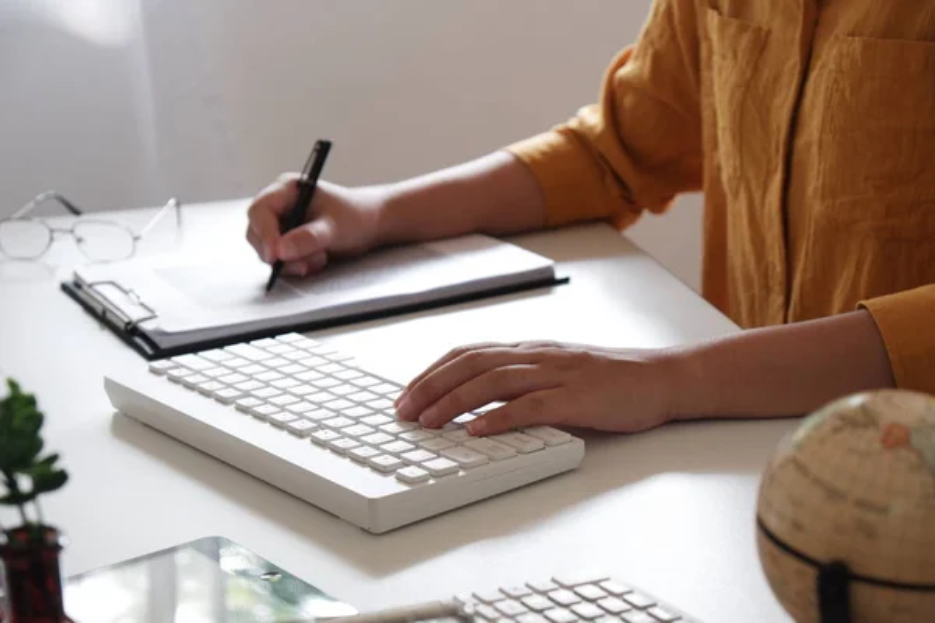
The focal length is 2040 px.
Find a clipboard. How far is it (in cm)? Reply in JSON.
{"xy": [155, 344], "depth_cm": 118.7}
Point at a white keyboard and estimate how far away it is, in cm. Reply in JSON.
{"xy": [329, 432], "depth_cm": 101.5}
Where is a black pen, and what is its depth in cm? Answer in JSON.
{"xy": [303, 198], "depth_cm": 136.7}
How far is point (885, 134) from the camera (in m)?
1.26
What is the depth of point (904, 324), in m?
1.07
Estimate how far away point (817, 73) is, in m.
1.31
